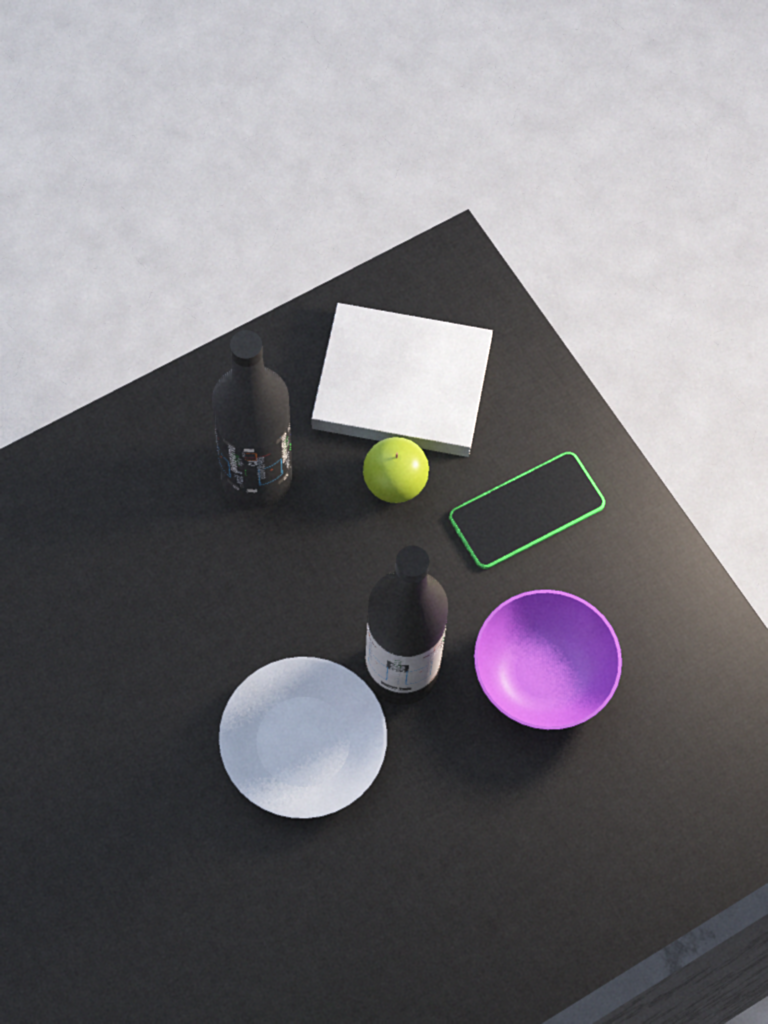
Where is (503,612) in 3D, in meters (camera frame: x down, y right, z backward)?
(0.103, 0.123, -2.117)

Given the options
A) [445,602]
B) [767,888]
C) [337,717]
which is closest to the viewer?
[767,888]

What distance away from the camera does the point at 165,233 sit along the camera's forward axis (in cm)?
324.2

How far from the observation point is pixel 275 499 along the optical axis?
2.185 metres

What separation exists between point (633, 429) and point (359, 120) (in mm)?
690

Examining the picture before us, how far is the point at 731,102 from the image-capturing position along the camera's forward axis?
3.364 metres

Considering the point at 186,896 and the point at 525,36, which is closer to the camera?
the point at 186,896

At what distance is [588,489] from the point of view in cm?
220.1

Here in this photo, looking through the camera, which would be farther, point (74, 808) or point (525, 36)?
point (525, 36)

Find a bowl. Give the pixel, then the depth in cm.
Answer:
(548,659), 212.8 cm

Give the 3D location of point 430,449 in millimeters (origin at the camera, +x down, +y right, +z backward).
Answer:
(-67, 50, -2221)

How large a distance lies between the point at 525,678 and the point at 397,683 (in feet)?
0.493

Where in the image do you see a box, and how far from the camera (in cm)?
[402, 379], 222.7 cm

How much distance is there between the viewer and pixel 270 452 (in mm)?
2073

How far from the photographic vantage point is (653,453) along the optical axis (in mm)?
3111

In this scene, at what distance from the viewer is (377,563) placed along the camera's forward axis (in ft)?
7.120

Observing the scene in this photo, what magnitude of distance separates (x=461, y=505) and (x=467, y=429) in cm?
8.3

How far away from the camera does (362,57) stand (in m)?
3.382

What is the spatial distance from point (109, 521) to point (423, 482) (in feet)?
1.099
